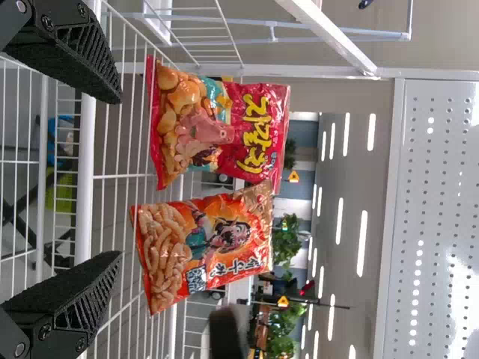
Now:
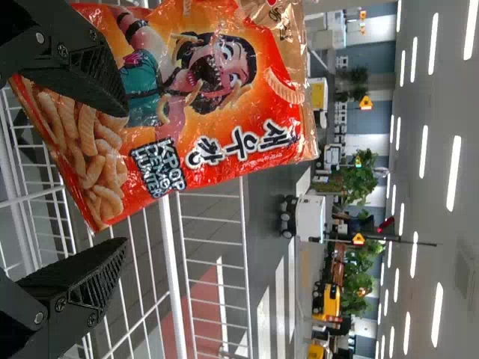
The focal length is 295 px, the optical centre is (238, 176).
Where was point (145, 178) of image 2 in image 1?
[188, 285]
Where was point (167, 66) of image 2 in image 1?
[209, 233]
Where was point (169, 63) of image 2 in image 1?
[211, 232]
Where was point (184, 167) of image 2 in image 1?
[207, 279]
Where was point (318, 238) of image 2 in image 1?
[246, 300]
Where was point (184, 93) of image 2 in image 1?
[217, 246]
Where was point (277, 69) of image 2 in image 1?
[259, 233]
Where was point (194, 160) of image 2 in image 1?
[212, 274]
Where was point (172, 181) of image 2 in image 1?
[200, 286]
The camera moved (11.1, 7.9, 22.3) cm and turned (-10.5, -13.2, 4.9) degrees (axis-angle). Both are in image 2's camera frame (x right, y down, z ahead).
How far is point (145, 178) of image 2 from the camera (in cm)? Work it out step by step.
In image 1: (188, 285)
Lens distortion: small
Corrected for the turn = (188, 285) rotated by (10.5, 13.2, -4.9) degrees = (264, 227)
Parallax in x = 264 - 145 = 119 px
Pixels from centre = 264 - 238 = 26 px
Depth = (focal length * move right - pixels from centre * move ahead) / parallax = (295 * 11.1 - 26 * 22.3) / 119 = (3274.5 - 579.8) / 119 = 2694.7 / 119 = 22.6 cm
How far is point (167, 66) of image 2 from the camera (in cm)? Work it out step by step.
In image 1: (209, 233)
Lens distortion: small
Corrected for the turn = (209, 233) rotated by (10.5, 13.2, -4.9) degrees = (280, 178)
Parallax in x = 280 - 167 = 113 px
Pixels from centre = 280 - 238 = 42 px
Depth = (focal length * move right - pixels from centre * move ahead) / parallax = (295 * 11.1 - 42 * 22.3) / 113 = (3274.5 - 936.6) / 113 = 2337.9 / 113 = 20.7 cm
